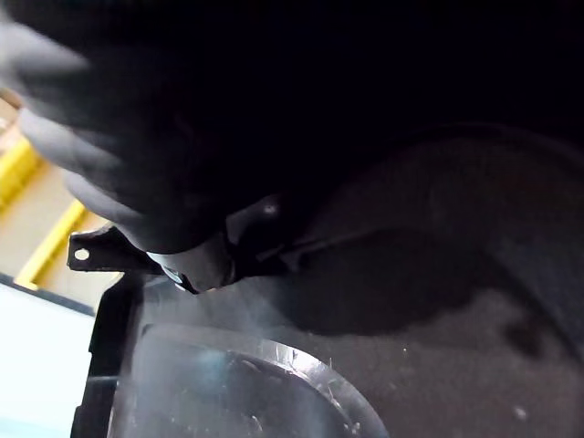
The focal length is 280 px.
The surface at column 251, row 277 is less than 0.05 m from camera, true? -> no
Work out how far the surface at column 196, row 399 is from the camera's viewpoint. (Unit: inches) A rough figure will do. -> 5 in
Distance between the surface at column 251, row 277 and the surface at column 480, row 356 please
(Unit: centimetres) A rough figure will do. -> 8 cm
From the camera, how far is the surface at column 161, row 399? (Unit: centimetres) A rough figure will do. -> 13 cm
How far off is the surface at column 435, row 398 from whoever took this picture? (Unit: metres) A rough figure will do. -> 0.07 m
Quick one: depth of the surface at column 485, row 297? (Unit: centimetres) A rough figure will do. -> 7 cm
